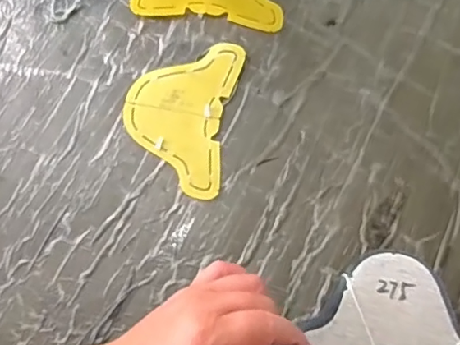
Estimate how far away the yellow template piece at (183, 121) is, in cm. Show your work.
Edge pixels: (210, 47), (209, 201)
Physical size ≈ 13.3 cm
Apparent size = √((210 − 209)² + (201 − 47)²) = 154 px
Focal length ≈ 550 px
Depth = focal length × physical size / apparent size = 550 × 13.3 / 154 = 47.5 cm
